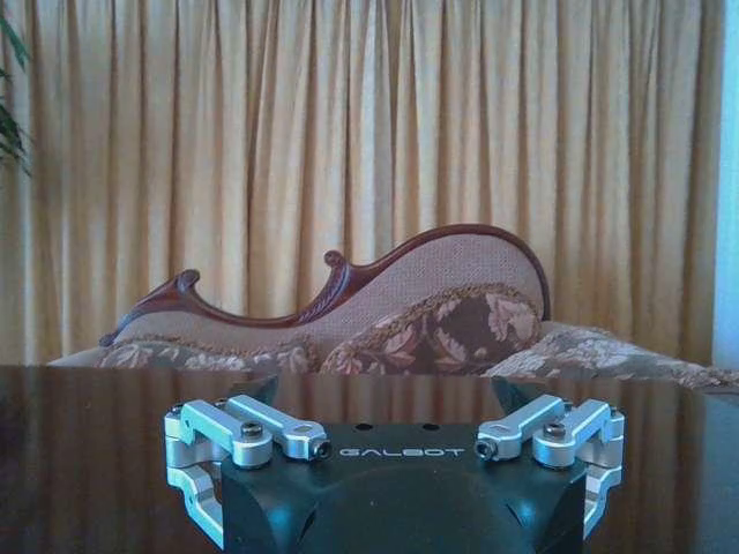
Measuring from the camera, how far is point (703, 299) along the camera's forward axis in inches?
87.91

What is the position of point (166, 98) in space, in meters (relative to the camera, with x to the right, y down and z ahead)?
(-0.981, -0.900, 2.231)

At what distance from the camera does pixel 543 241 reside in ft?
7.256

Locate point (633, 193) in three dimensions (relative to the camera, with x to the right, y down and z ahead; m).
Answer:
(1.322, -0.424, 2.203)

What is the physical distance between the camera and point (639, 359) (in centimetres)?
101.3

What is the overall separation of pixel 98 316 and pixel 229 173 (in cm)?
99.6

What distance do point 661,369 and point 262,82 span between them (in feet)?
6.792

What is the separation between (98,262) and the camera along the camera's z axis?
2279mm

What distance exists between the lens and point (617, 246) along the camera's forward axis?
2191mm

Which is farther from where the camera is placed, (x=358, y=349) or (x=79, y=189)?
(x=79, y=189)

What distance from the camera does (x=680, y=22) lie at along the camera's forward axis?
2.196 meters

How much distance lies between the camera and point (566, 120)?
7.249 feet

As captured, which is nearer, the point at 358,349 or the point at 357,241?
the point at 358,349

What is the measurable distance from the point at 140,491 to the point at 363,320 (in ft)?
4.536

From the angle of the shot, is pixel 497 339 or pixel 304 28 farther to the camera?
pixel 304 28

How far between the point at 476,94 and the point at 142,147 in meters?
1.678

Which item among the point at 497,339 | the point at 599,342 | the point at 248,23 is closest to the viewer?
the point at 599,342

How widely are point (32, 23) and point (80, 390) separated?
261.8 cm

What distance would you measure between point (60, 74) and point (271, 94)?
3.474ft

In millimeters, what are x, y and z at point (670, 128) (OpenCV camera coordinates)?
(1511, -746, 2209)

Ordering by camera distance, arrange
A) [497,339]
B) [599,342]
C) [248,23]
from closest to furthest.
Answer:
1. [599,342]
2. [497,339]
3. [248,23]

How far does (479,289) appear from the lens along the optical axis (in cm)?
145.5

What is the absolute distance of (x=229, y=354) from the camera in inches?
60.39
